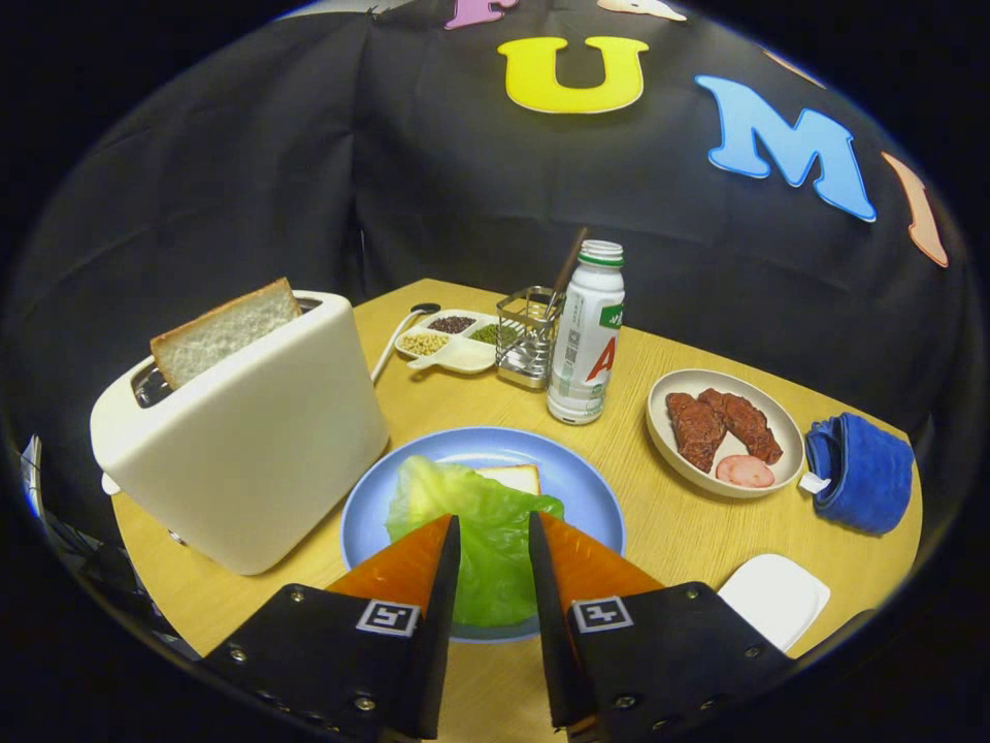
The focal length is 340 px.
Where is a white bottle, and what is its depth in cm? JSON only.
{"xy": [586, 335], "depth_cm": 29.5}
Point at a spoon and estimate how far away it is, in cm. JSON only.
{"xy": [425, 309], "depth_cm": 62.1}
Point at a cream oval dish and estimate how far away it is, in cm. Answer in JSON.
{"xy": [663, 449], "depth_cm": 29.1}
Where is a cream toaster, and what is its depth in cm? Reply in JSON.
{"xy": [251, 454], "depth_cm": 16.9}
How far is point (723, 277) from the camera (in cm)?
46.6
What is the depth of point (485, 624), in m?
0.146
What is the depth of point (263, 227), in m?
0.623
